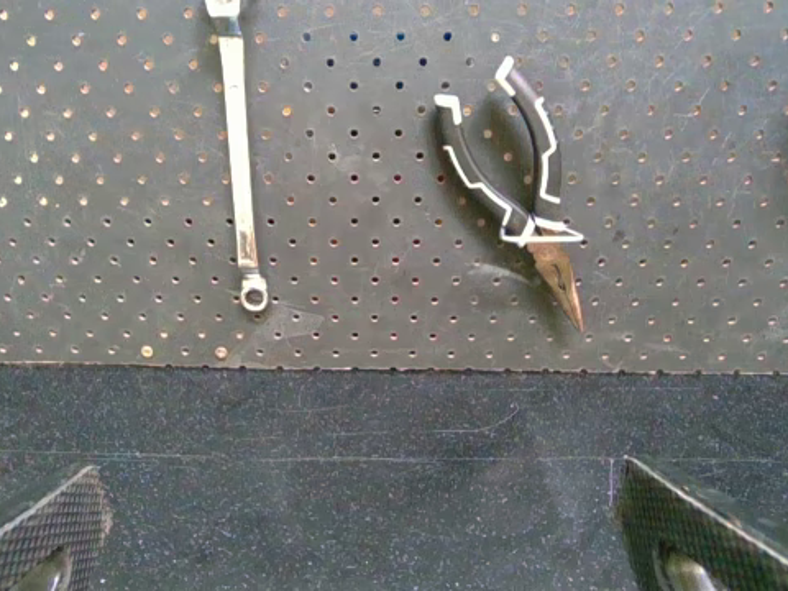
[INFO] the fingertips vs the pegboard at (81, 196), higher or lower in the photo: lower
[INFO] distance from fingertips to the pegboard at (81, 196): 30 cm
